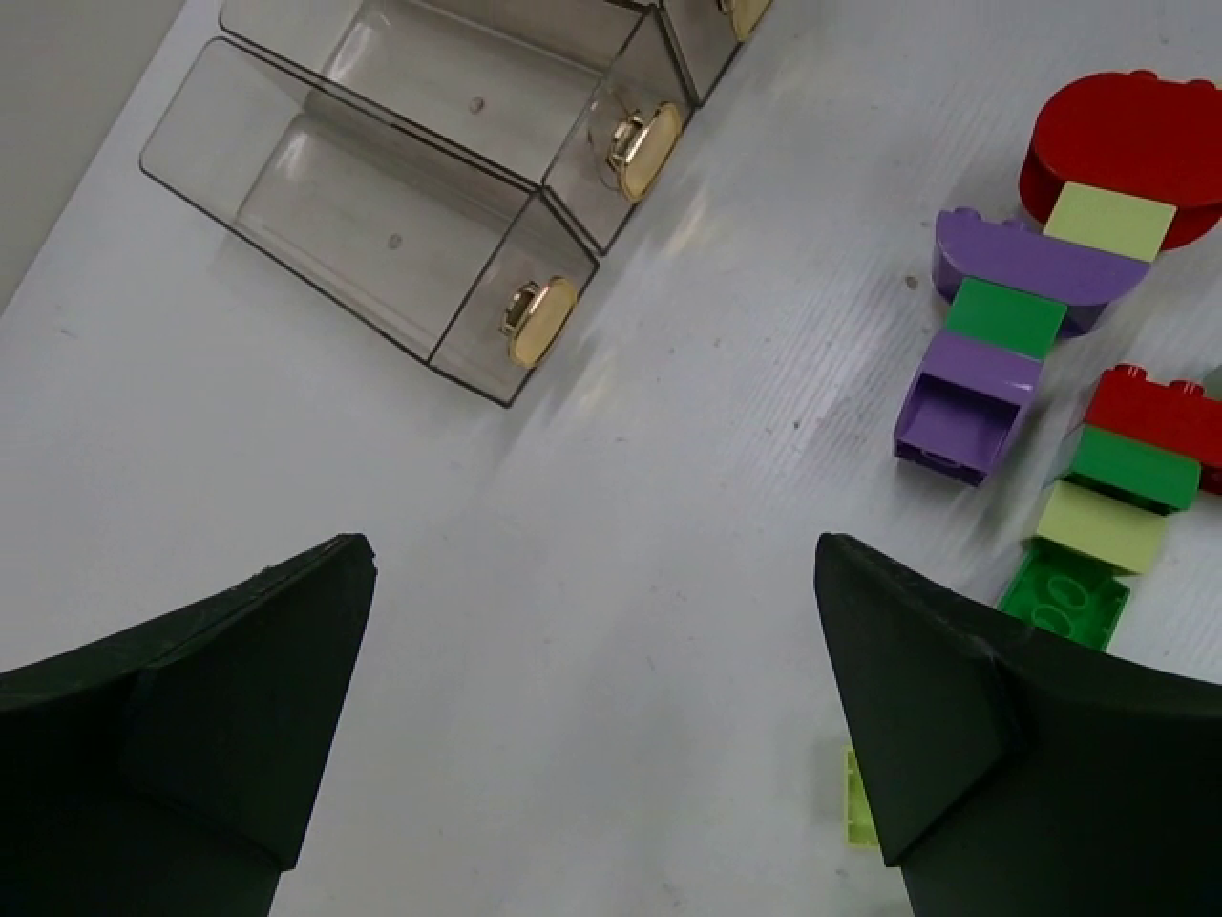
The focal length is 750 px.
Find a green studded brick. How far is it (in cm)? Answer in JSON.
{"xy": [1012, 319], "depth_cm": 23.1}
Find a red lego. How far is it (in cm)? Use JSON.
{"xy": [1173, 419], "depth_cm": 22.5}
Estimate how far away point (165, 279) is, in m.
0.435
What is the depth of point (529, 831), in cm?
30.2
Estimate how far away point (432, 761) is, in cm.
32.2
